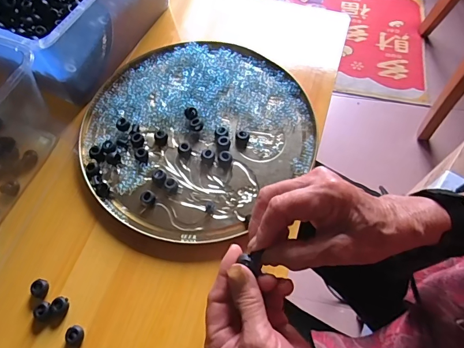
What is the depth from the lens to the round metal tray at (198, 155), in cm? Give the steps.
Opposite edges: (78, 144), (318, 144)
Actual span parallel to the image plane ≈ 31.3 cm
Span in pixels = 318 − 78 = 240 px
Focal length ≈ 360 px
Distance = focal length × actual span ÷ span in pixels = 360 × 31.3 ÷ 240 = 47.0 cm
